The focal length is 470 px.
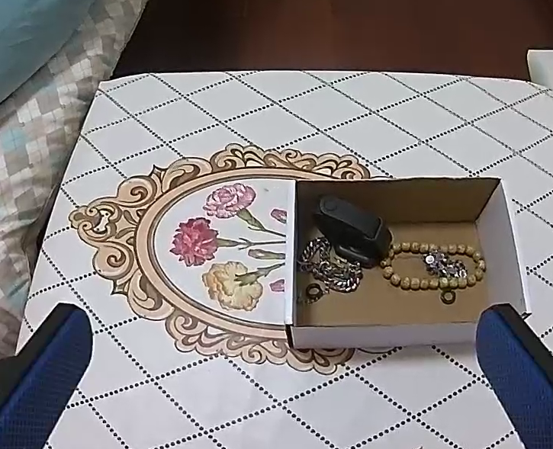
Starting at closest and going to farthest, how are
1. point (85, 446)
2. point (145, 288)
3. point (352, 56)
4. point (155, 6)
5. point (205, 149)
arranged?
point (85, 446) < point (145, 288) < point (205, 149) < point (352, 56) < point (155, 6)

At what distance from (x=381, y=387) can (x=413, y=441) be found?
2.04 inches

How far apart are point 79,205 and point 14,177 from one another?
9.4 centimetres

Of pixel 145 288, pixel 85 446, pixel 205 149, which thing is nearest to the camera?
pixel 85 446

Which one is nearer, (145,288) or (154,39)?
(145,288)

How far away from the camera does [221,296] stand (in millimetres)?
394

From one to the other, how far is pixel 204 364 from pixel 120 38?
19.03 inches

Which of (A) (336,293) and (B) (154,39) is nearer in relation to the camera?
(A) (336,293)

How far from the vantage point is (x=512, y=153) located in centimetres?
44.3

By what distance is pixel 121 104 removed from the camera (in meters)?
0.506

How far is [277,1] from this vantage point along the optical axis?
1248 mm

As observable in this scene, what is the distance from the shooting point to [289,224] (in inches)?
13.57

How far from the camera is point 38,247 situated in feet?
1.584

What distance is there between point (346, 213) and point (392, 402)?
0.508 ft

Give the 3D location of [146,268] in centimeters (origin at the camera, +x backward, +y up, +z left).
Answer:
(-41.0, -4.1, 11.7)

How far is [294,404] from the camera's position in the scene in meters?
0.348

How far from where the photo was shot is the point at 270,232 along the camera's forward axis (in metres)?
0.421

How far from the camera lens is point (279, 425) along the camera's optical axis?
0.341 metres

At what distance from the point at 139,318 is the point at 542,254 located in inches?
14.50

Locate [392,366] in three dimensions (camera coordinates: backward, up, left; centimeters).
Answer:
(-35.7, -11.5, -9.2)

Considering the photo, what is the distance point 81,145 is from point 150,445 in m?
0.321

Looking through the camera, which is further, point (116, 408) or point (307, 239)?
point (307, 239)

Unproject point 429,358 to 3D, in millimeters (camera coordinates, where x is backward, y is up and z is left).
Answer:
(-357, -111, -123)
